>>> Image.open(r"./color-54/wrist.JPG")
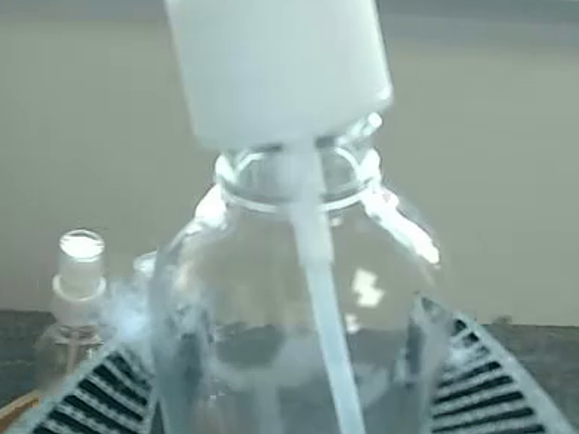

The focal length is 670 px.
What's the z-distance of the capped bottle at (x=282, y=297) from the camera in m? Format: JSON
{"value_m": 0.083}
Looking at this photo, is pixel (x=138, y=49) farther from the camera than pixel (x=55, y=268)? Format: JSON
{"value": false}
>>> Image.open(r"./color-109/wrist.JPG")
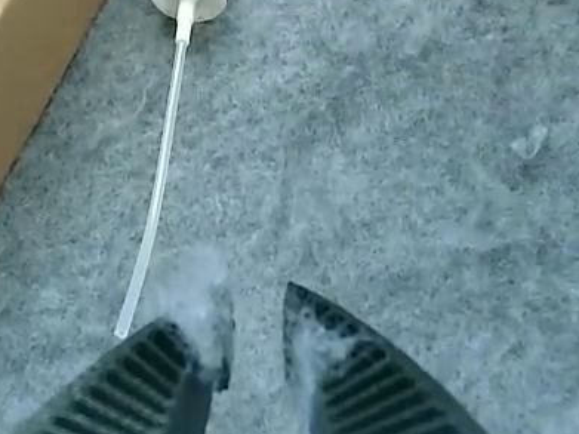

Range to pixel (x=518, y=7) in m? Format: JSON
{"value_m": 0.202}
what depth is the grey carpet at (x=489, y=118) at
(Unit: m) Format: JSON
{"value_m": 0.192}
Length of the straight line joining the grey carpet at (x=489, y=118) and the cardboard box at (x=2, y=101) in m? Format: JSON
{"value_m": 0.135}
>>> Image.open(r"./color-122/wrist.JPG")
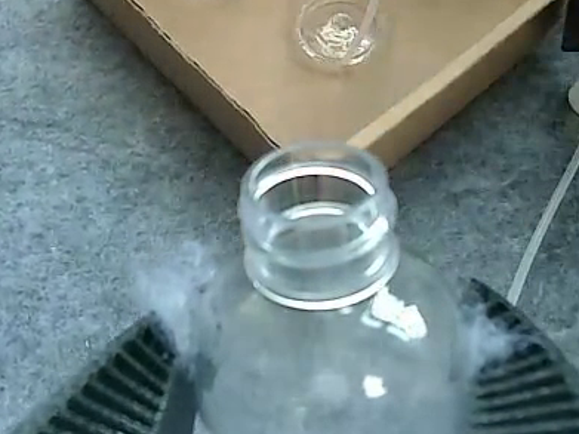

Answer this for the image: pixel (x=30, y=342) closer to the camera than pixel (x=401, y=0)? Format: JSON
{"value": true}
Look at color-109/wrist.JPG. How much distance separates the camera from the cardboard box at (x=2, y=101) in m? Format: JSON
{"value_m": 0.178}
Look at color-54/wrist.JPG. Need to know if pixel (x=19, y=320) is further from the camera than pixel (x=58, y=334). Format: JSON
{"value": true}
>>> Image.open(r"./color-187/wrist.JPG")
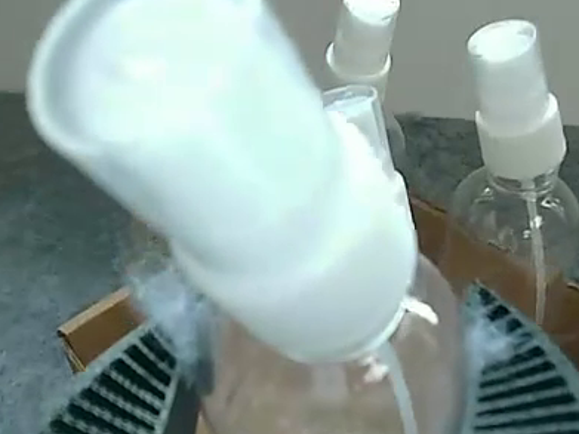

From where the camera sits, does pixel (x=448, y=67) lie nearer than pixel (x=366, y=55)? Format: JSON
{"value": false}
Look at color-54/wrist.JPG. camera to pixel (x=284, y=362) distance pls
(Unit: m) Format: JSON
{"value_m": 0.085}
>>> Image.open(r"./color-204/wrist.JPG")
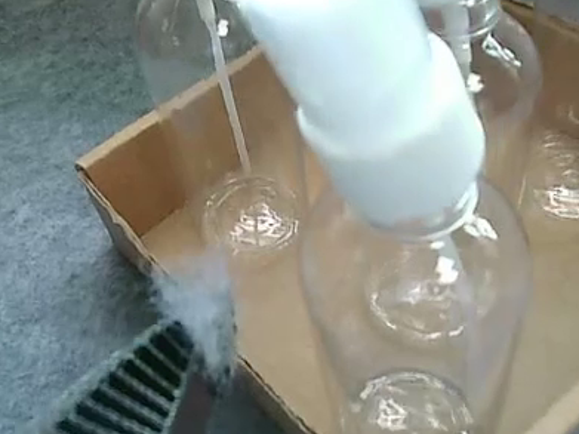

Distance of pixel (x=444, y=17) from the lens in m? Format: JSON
{"value_m": 0.133}
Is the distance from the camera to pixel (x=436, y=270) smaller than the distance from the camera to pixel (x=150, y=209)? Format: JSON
{"value": true}
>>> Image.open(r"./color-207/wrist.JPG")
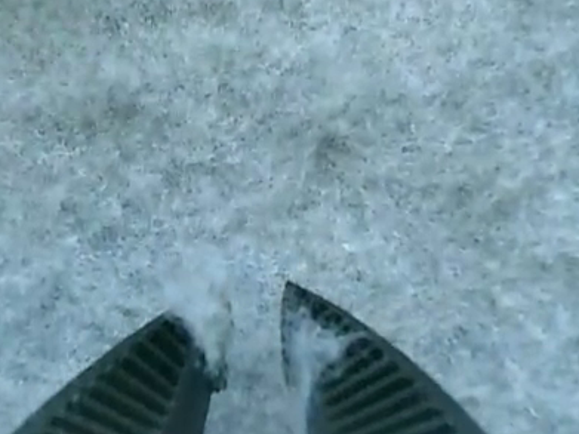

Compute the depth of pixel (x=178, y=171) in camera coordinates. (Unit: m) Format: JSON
{"value_m": 0.137}
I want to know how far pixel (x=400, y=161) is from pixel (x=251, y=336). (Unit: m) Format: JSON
{"value_m": 0.046}
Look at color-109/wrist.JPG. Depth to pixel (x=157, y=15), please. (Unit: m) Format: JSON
{"value_m": 0.211}
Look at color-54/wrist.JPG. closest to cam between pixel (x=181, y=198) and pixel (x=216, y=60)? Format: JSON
{"value": "pixel (x=216, y=60)"}
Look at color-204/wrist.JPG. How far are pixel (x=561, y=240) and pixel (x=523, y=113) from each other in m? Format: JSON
{"value_m": 0.085}
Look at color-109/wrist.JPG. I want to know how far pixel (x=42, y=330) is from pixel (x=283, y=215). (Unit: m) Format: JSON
{"value_m": 0.073}
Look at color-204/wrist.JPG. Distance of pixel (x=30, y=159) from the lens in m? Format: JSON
{"value_m": 0.282}
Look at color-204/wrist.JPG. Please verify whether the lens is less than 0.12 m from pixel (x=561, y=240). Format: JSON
{"value": false}
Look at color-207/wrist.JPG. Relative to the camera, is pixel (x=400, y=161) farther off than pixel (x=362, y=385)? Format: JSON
{"value": true}
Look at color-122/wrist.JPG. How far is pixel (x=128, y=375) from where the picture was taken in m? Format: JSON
{"value_m": 0.106}
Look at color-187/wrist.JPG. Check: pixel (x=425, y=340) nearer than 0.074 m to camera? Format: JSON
{"value": false}
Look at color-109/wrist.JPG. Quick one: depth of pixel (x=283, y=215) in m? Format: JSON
{"value_m": 0.186}
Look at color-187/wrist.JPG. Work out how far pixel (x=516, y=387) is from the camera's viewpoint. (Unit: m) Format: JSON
{"value_m": 0.097}
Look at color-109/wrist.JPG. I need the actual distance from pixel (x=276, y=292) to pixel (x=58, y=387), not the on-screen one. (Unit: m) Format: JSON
{"value_m": 0.063}
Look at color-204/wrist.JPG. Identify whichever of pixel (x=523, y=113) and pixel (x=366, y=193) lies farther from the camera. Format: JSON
{"value": "pixel (x=523, y=113)"}
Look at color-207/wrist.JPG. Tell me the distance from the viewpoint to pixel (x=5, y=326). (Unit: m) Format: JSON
{"value_m": 0.138}
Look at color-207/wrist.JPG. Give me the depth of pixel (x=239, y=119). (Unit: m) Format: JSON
{"value_m": 0.137}
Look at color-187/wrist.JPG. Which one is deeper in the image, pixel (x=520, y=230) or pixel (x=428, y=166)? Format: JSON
{"value": "pixel (x=428, y=166)"}
